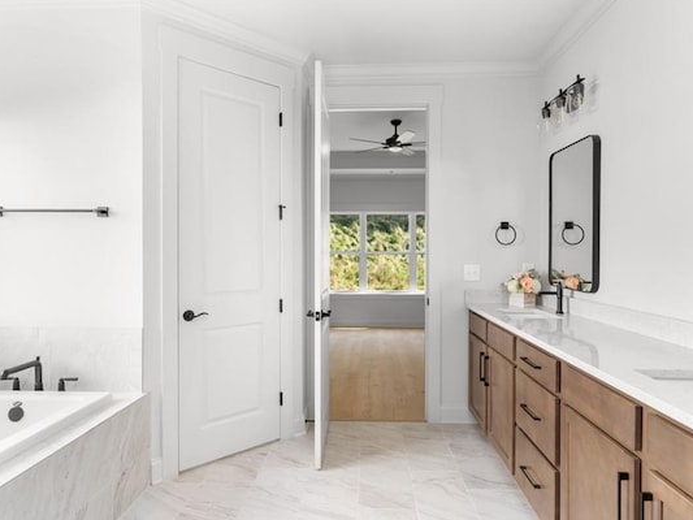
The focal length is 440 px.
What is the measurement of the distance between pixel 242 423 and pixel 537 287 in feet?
6.91

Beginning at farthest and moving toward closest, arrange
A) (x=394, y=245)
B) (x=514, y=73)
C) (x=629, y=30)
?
(x=394, y=245)
(x=514, y=73)
(x=629, y=30)

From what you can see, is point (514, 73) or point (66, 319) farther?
point (514, 73)

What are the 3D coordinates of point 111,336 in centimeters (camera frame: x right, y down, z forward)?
(-126, 41, 240)

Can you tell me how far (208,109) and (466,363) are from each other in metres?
2.48

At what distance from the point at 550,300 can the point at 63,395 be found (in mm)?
2897

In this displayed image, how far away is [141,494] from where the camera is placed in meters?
2.30

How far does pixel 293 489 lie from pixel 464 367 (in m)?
1.57

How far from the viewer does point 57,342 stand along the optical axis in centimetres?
241

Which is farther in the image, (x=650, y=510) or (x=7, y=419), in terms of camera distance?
(x=7, y=419)

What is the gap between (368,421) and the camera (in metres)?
3.29

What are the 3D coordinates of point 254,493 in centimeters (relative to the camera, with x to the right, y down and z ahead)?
(-48, 121, 232)

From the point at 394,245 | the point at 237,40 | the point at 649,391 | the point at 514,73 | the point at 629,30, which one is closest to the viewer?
the point at 649,391

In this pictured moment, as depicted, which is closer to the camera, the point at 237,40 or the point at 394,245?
the point at 237,40

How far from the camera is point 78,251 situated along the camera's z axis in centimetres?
240

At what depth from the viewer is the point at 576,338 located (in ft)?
6.21

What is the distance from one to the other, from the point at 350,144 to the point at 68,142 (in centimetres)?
412

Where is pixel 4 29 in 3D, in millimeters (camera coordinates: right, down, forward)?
(-1848, -1248, 2409)

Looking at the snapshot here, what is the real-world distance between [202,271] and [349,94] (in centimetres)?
173

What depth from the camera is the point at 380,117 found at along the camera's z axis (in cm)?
488

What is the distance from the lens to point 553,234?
298 centimetres

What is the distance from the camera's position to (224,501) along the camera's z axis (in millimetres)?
2248

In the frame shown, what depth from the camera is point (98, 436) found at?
1985mm
